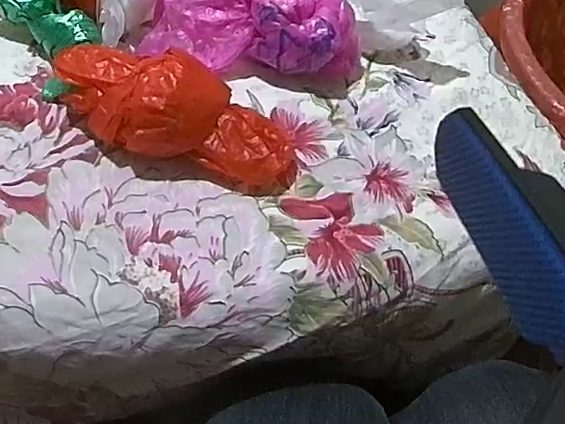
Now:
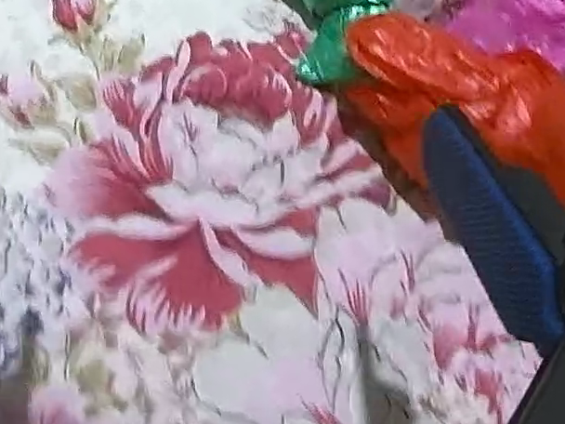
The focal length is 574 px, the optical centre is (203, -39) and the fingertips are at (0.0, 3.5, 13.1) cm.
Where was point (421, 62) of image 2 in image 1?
[89, 68]
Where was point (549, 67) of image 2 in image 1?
[180, 55]
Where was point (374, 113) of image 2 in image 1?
[76, 107]
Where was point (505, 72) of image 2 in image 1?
[142, 64]
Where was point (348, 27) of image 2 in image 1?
[55, 59]
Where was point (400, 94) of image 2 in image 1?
[82, 90]
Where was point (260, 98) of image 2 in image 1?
[18, 114]
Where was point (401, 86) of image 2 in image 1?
[82, 85]
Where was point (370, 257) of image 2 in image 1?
[83, 192]
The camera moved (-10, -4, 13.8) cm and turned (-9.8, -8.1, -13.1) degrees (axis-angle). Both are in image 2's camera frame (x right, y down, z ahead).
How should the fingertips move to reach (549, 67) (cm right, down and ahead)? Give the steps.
Same point in image 1: (180, 55)
Lens distortion: too large to triangulate
Depth ≈ 18.1 cm
Right of the camera ≈ 12.8 cm
Down from the camera ≈ 3.9 cm
From the fingertips = (right, down, depth) − fingertips = (12.8, 3.9, 18.1) − (0.0, 3.5, 13.1) = (12.8, 0.4, 5.0) cm
Would the fingertips close on that exact spot? no
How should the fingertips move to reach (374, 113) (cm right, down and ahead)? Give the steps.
Same point in image 1: (76, 107)
Lens distortion: too large to triangulate
Depth ≈ 19.6 cm
Right of the camera ≈ 6.2 cm
Down from the camera ≈ 5.5 cm
From the fingertips = (right, down, depth) − fingertips = (6.2, 5.5, 19.6) − (0.0, 3.5, 13.1) = (6.2, 2.0, 6.5) cm
Would the fingertips close on that exact spot? no
